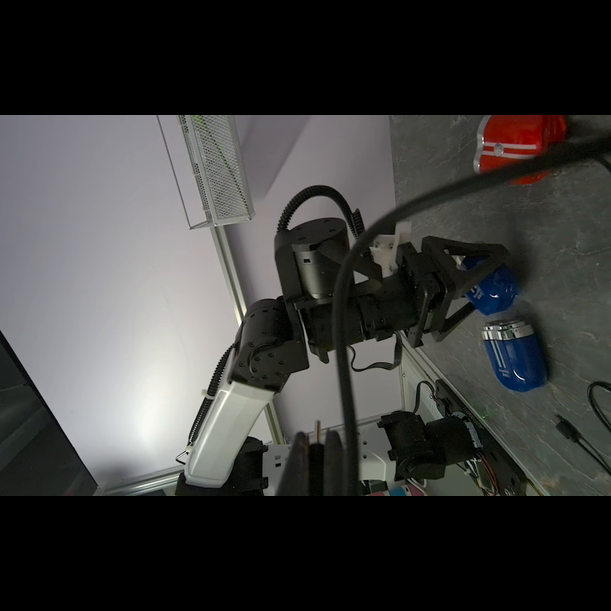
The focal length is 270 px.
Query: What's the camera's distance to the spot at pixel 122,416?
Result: 75.3 cm.
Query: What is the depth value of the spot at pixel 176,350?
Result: 69.4 cm.
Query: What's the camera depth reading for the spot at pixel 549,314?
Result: 25.0 cm.
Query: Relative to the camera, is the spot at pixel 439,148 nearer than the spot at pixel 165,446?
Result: Yes.
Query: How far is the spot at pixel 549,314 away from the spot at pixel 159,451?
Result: 94.2 cm.
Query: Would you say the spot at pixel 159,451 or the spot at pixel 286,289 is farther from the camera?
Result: The spot at pixel 159,451.
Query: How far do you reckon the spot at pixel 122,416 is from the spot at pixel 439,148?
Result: 92.7 cm.
